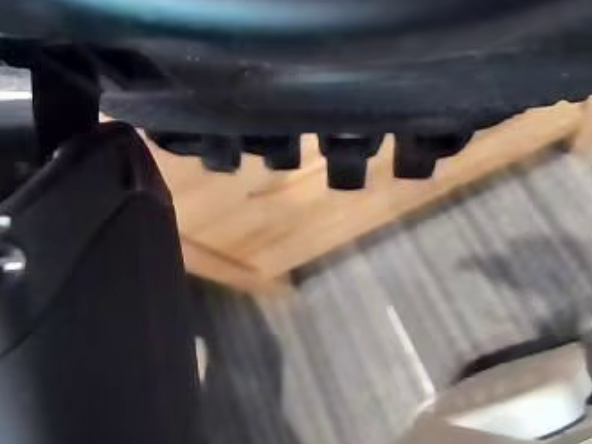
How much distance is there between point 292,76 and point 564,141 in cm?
55.8

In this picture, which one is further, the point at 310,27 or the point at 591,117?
the point at 591,117

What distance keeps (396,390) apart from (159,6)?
0.556m

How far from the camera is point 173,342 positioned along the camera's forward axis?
0.069 metres

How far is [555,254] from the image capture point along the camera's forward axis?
21.07 inches

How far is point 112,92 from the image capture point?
67 millimetres

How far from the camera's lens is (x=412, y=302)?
1.861ft

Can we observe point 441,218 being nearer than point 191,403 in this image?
No

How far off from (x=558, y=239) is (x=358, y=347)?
0.220 metres

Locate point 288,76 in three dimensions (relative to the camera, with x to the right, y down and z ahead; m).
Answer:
(-0.001, -0.017, 0.062)

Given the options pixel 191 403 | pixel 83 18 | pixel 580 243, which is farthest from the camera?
pixel 580 243

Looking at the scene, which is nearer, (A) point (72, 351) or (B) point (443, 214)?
(A) point (72, 351)

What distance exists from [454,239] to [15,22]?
0.550 m

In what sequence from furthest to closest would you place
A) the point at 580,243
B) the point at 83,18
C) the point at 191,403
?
the point at 580,243, the point at 191,403, the point at 83,18

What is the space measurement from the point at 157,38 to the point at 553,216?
1.821 feet

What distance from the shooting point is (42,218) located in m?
0.051

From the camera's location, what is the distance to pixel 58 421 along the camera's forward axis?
51mm

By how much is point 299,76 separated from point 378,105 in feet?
0.041

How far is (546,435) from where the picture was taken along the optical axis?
0.590 feet

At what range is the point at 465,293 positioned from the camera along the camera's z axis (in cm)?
55.4

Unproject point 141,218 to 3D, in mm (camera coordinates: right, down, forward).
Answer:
(-18, 0, 64)

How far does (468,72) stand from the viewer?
0.062 meters

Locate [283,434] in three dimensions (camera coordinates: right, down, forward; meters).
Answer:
(-0.014, 0.226, 0.588)
